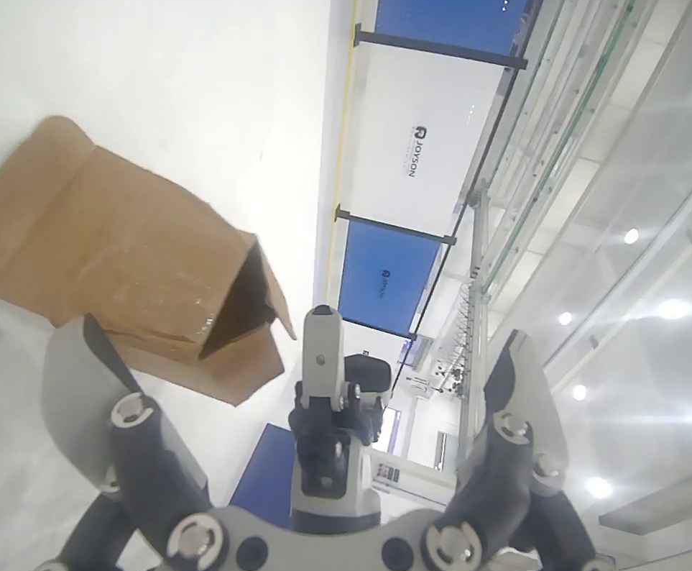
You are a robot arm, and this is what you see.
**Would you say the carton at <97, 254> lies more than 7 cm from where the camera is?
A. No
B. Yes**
B

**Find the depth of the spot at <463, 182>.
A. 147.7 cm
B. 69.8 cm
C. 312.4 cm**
C

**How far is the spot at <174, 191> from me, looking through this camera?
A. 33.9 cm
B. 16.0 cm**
B

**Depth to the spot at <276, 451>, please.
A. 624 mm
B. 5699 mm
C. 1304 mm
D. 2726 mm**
A

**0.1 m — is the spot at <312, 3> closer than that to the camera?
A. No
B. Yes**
A

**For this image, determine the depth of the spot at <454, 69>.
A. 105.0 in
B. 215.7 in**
A

